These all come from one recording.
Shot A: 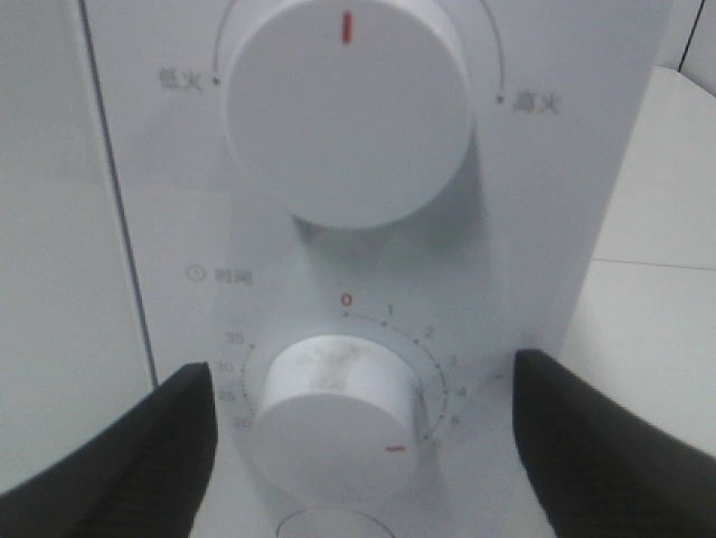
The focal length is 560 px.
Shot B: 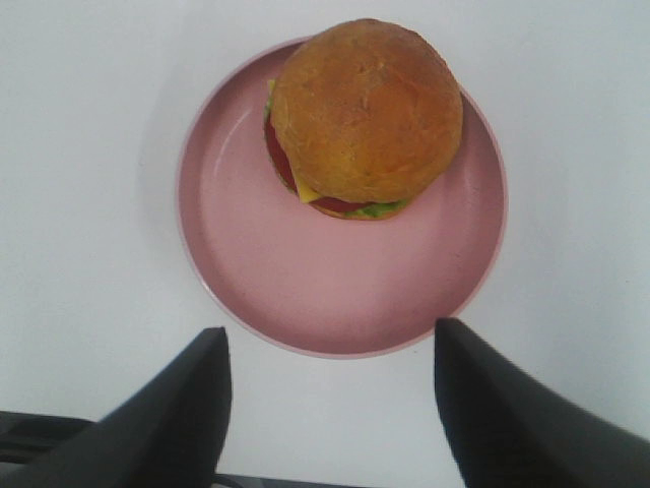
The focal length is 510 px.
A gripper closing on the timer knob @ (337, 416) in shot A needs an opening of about 1.4 inches.
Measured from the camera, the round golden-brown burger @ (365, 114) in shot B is 9.9 inches away.
